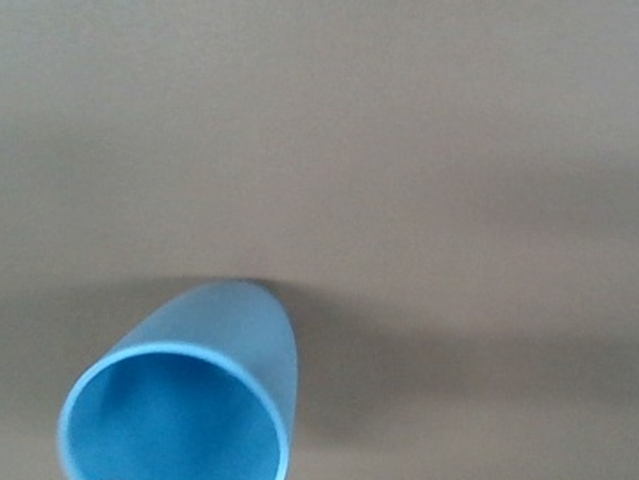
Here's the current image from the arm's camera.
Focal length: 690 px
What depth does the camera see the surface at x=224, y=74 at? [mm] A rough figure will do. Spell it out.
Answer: three hundred five millimetres
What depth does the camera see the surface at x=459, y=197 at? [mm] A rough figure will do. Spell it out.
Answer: three hundred ten millimetres
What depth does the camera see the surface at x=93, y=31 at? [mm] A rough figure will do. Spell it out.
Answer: three hundred five millimetres
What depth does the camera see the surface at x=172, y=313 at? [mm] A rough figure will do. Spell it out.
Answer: two hundred seventy-eight millimetres
